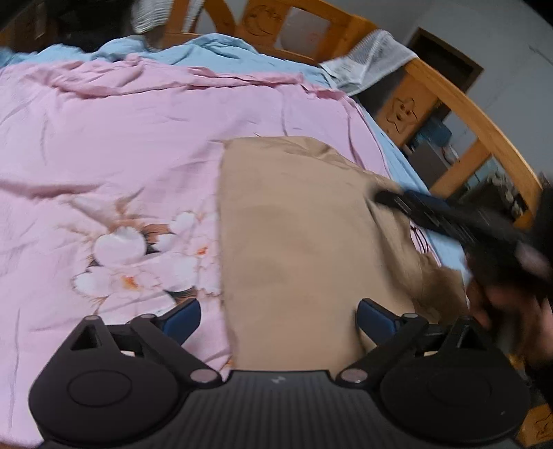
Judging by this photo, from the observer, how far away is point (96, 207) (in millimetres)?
200

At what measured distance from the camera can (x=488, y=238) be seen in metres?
0.138

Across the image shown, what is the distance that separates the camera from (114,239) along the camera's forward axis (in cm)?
19.8

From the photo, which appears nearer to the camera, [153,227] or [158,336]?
[158,336]

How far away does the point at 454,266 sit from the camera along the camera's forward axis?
1.334ft

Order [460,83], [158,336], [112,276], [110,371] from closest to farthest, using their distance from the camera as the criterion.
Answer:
[110,371] < [158,336] < [112,276] < [460,83]

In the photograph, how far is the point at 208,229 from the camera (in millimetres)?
246

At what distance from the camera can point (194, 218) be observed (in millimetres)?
245

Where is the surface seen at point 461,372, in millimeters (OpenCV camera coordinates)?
(50, 37, 51)

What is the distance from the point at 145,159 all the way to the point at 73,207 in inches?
4.02

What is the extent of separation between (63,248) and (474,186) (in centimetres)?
222.2

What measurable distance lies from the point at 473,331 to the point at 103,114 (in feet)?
1.448

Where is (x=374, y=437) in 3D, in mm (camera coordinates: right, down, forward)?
(19, 40, 38)

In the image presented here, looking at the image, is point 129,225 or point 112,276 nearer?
point 112,276

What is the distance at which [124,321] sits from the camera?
16.9 centimetres

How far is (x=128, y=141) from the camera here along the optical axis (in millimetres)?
261

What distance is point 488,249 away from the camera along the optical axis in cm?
14.2

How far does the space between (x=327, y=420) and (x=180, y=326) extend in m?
0.089

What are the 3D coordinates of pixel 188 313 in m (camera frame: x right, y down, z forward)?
(-0.047, 0.037, 0.120)

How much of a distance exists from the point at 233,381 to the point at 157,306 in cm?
15.9

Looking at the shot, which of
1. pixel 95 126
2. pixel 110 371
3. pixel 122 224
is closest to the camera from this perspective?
pixel 110 371

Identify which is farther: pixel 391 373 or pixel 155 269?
pixel 155 269
